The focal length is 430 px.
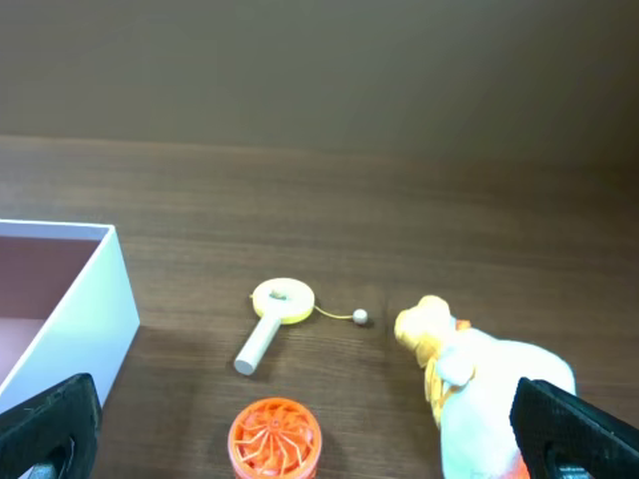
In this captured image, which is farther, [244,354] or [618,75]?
[618,75]

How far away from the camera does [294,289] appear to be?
1.189 feet

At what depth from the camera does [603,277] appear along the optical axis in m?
0.421

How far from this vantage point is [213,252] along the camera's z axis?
16.31 inches

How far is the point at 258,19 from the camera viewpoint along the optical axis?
1.716 feet

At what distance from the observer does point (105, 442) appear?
256 mm

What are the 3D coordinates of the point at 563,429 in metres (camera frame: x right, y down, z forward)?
(0.044, 0.034, 0.078)

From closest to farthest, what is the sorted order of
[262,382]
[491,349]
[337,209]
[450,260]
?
[491,349]
[262,382]
[450,260]
[337,209]

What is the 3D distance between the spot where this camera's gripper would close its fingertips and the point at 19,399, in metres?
0.162

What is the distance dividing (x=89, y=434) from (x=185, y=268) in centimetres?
31.2

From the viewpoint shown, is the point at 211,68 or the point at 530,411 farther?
the point at 211,68

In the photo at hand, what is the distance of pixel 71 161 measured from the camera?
1.817 feet

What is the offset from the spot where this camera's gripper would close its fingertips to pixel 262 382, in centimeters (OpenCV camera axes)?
(-3.8, 6.4, 20.3)

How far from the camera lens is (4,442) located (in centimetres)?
6.5

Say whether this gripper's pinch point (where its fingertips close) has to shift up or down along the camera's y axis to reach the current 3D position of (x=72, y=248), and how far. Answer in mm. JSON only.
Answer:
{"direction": "up", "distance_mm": 28}

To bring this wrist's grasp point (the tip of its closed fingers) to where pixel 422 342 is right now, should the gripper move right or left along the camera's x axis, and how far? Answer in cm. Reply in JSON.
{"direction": "right", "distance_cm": 6.9}

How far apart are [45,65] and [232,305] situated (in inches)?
17.63

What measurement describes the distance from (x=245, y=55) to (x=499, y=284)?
1.340ft

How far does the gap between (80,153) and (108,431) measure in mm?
434

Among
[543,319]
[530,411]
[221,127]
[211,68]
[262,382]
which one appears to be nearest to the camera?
[530,411]

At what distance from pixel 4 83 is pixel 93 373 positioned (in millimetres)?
513

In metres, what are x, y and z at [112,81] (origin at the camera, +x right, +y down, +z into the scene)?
(-0.275, -0.210, 0.569)

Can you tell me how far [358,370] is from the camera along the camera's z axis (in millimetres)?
311

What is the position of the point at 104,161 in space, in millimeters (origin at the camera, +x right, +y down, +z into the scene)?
(-280, -102, 559)

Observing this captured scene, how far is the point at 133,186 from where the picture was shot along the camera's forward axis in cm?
51.1

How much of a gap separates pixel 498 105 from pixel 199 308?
18.81 inches
